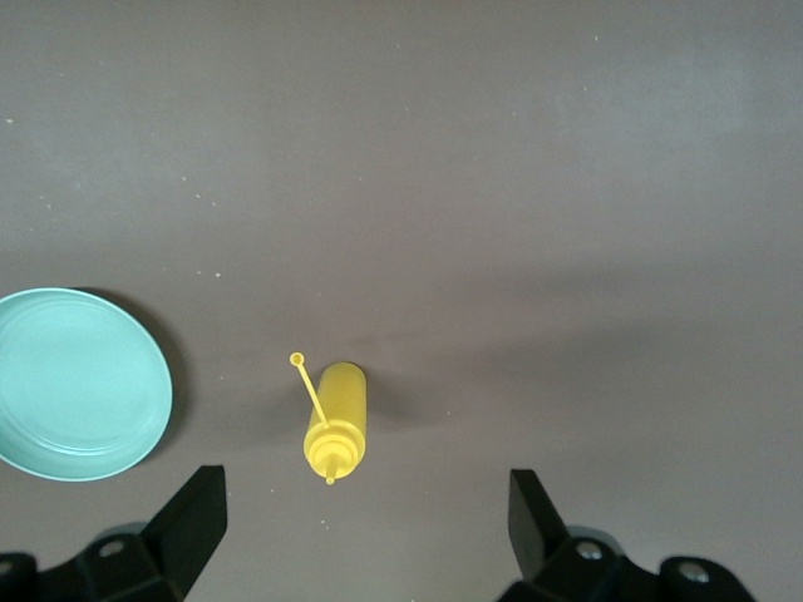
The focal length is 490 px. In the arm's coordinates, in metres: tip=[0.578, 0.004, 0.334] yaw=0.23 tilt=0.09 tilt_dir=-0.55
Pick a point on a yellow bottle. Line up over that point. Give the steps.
Yellow bottle: pixel (335, 433)
Where the gripper would land: (370, 304)
Gap right in the picture ≈ -0.028 m
Gap up in the picture ≈ -0.073 m
Picture right, in the arm's axes = (cos(yaw), sin(yaw)) = (cos(0.23), sin(0.23)) = (0.974, 0.228)
Picture up, in the arm's axes = (-sin(yaw), cos(yaw)) = (-0.228, 0.974)
Move = gap right * picture right + gap up * picture up = -0.028 * (0.974, 0.228) + (-0.073) * (-0.228, 0.974) = (-0.011, -0.077) m
Target = tip + move = (0.578, 0.004) + (-0.011, -0.077) = (0.567, -0.073) m
Distance to move = sqrt((-0.011)^2 + (-0.077)^2) = 0.078 m
Already lined up (within 0.02 m)? 0.078 >= 0.02, so no
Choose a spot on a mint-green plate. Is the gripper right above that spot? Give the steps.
Mint-green plate: pixel (84, 375)
Where the gripper would land: (370, 304)
Gap right in the picture ≈ -0.289 m
Gap up in the picture ≈ -0.067 m
Picture right, in the arm's axes = (cos(yaw), sin(yaw)) = (cos(0.23), sin(0.23)) = (0.974, 0.228)
Picture up, in the arm's axes = (-sin(yaw), cos(yaw)) = (-0.228, 0.974)
Move = gap right * picture right + gap up * picture up = -0.289 * (0.974, 0.228) + (-0.067) * (-0.228, 0.974) = (-0.266, -0.131) m
Target = tip + move = (0.578, 0.004) + (-0.266, -0.131) = (0.312, -0.127) m
Distance to move = sqrt((-0.266)^2 + (-0.131)^2) = 0.297 m
Lined up (within 0.02 m)? 0.297 >= 0.02, so no
